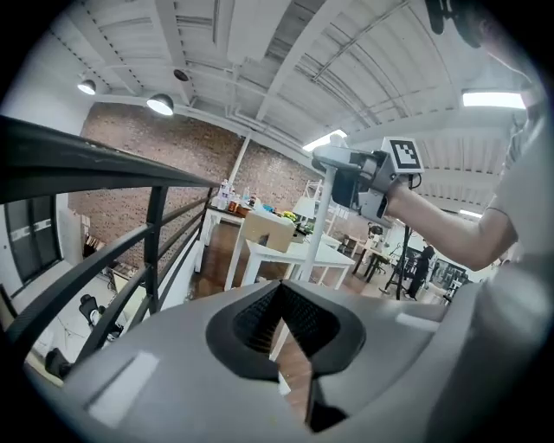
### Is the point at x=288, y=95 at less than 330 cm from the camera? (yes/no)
Yes

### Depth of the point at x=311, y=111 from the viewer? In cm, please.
219.4 cm

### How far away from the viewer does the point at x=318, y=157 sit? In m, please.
0.208 m

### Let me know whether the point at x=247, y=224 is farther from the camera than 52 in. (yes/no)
No

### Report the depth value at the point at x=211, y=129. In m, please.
2.768 m

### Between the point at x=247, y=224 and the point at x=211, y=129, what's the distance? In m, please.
3.480 m

